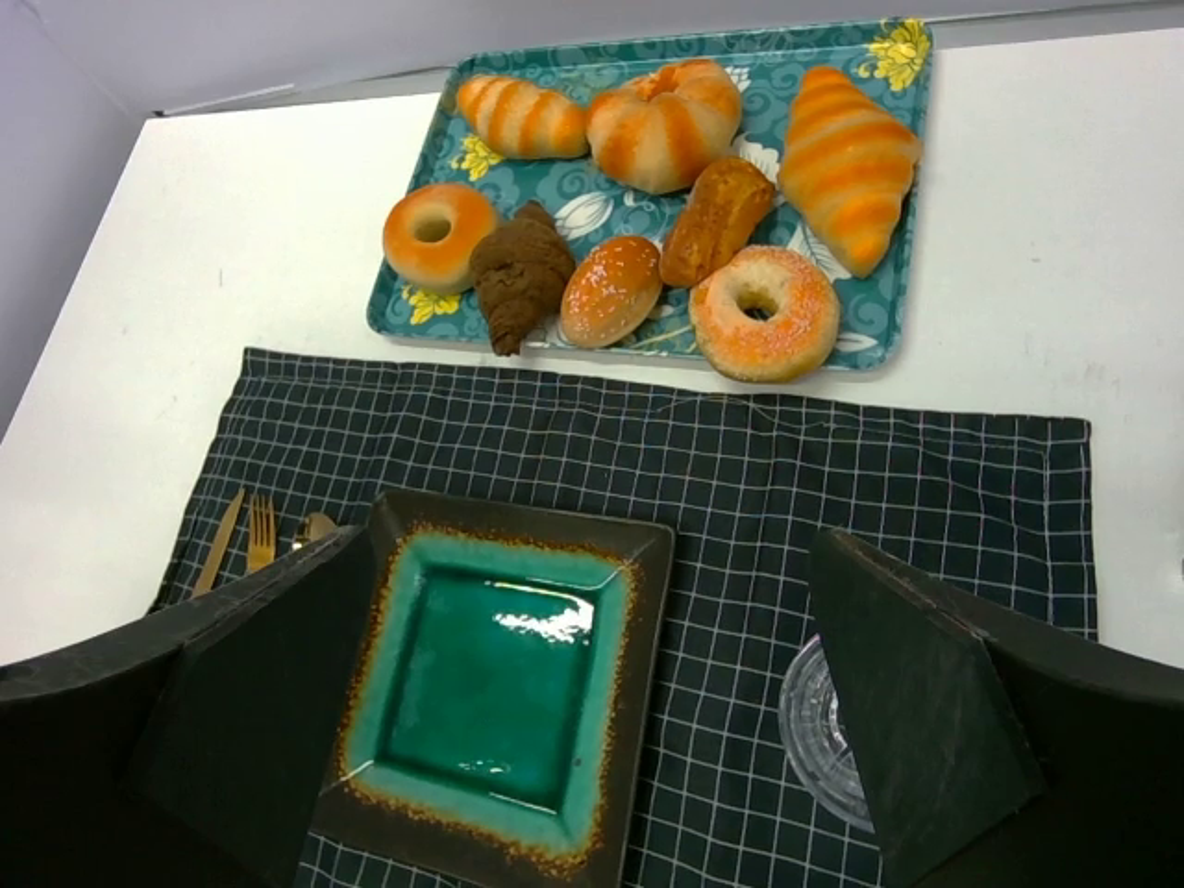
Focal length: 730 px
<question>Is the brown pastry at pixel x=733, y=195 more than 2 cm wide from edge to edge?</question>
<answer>Yes</answer>
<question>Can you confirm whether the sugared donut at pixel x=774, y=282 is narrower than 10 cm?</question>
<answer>Yes</answer>
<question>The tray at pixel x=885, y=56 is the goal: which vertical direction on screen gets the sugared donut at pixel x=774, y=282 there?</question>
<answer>up</answer>
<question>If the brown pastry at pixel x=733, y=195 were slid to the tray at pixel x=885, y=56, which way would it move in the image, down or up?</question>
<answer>up</answer>
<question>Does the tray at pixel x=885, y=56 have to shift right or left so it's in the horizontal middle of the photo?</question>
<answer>left</answer>
